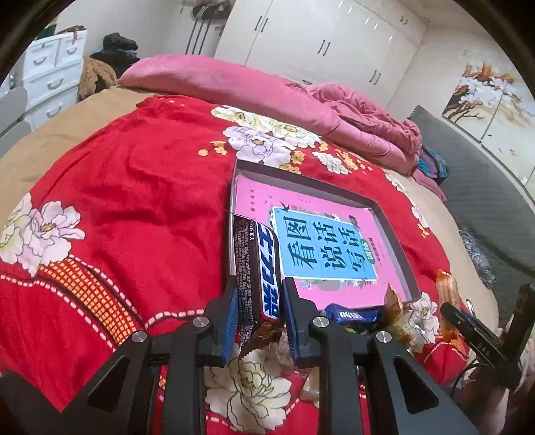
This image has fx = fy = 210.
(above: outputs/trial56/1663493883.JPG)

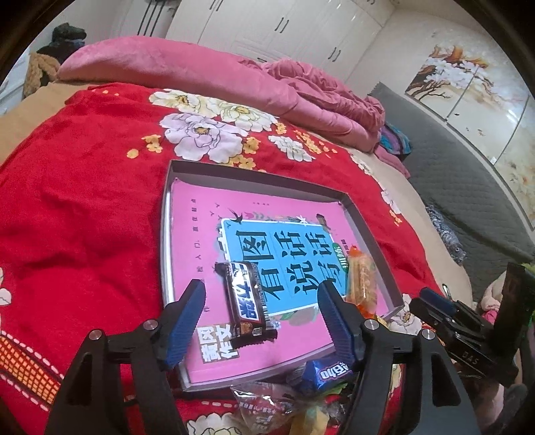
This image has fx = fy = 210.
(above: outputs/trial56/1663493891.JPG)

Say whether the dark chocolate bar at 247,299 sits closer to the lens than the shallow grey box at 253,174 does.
yes
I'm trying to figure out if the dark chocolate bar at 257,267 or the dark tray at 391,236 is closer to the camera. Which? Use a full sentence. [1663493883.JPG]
Between the dark chocolate bar at 257,267 and the dark tray at 391,236, the one that comes first in depth is the dark chocolate bar.
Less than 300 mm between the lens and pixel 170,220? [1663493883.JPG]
yes
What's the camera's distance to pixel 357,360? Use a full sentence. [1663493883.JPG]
The camera sees pixel 357,360 at a depth of 61 mm.
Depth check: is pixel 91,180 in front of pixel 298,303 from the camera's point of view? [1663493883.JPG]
no
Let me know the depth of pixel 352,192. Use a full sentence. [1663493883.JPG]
The distance between the camera and pixel 352,192 comes out to 374 mm.
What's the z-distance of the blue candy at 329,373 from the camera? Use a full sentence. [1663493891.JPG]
The image puts the blue candy at 329,373 at a depth of 120 mm.
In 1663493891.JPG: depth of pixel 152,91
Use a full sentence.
From where the picture was taken, pixel 152,91 is about 345 mm away.
